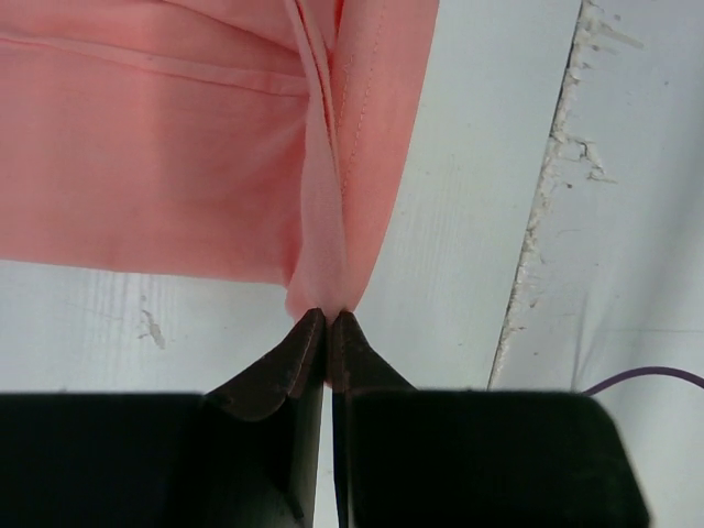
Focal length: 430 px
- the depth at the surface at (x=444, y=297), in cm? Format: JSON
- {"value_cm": 35.8}
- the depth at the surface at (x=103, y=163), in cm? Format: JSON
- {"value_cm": 24.3}
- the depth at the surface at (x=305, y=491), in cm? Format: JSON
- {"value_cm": 9.2}
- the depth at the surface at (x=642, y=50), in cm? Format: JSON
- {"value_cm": 36.2}
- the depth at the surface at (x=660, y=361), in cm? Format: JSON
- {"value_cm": 49.0}
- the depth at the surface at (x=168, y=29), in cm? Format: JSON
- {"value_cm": 23.5}
